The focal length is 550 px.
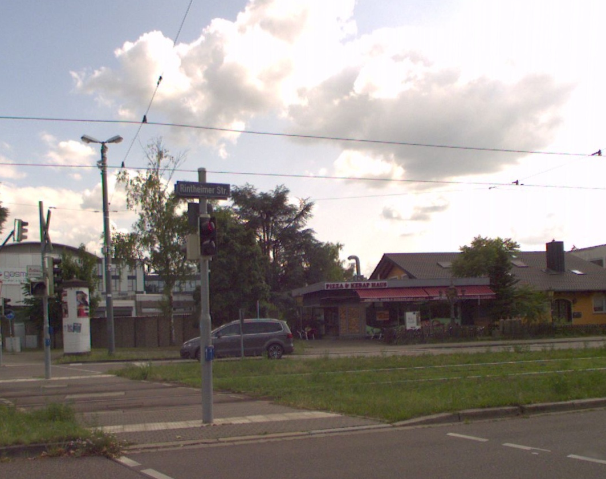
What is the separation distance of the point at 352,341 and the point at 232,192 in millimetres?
29046

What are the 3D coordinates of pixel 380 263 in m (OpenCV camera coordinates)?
(7.02, 2.38, 52.66)

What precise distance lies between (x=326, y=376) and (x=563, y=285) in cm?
3748

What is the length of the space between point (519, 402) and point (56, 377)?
1315 centimetres

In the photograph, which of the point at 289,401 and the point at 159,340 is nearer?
the point at 289,401

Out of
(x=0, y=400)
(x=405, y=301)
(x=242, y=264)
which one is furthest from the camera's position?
(x=405, y=301)

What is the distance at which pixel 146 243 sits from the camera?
1442 inches

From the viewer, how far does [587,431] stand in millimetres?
7002

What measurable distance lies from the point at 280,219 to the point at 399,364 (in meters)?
50.3

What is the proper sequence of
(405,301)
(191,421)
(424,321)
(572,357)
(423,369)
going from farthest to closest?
(405,301)
(424,321)
(572,357)
(423,369)
(191,421)

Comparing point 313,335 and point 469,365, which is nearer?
point 469,365

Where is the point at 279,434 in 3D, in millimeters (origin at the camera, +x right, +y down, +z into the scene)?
(-329, 2495, 6916)

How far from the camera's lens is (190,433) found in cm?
691

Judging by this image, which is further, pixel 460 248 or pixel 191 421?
pixel 460 248

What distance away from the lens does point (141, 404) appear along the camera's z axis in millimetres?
9941

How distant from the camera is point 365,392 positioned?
1019cm

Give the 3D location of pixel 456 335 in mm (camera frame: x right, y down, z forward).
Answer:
(9327, 5862, 34355)

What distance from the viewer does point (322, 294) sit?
39914mm

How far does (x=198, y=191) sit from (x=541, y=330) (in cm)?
3285

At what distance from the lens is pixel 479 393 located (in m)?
9.49

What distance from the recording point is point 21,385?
14.0 metres

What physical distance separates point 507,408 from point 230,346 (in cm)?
1540

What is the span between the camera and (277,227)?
63629mm
